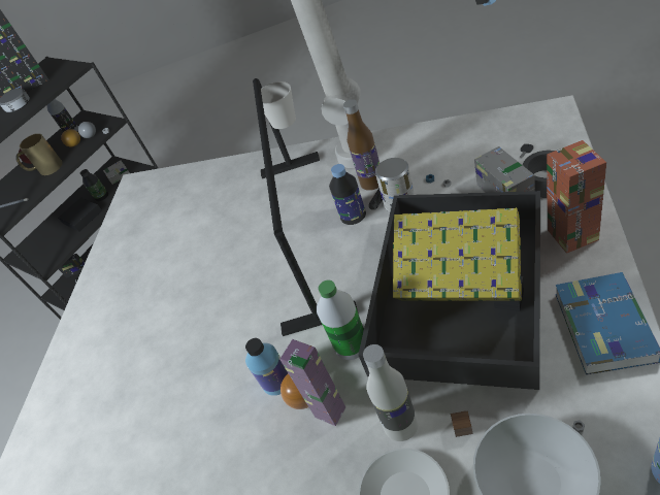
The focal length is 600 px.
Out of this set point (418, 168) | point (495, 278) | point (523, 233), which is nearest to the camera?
point (495, 278)

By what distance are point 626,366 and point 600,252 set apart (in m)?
0.251

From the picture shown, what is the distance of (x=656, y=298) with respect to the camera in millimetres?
1877

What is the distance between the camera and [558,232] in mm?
1164

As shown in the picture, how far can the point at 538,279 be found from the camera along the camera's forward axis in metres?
1.053

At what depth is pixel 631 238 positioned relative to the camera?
6.723 feet

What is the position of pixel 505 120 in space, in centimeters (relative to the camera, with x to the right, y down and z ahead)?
(43.6, -31.6, 147.7)

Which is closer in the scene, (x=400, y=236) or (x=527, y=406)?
(x=527, y=406)

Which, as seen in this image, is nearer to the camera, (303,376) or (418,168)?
(303,376)

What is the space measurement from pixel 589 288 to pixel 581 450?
0.306m

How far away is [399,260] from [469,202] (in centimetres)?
24.8

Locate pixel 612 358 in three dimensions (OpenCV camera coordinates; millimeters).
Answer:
(459, 180, 970)

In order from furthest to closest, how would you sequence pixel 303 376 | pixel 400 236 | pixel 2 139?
pixel 2 139 → pixel 400 236 → pixel 303 376

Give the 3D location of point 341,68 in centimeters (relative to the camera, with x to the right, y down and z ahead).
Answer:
(2.7, -40.2, 133.9)

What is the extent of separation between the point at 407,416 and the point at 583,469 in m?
0.266

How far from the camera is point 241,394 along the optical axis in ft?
3.756

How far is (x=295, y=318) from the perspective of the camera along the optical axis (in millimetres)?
1235

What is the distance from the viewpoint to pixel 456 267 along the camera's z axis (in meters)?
1.060

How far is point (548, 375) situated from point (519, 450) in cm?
14.5

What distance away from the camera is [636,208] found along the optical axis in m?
2.128

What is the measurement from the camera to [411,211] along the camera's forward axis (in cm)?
130.6

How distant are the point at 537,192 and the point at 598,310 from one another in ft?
0.903
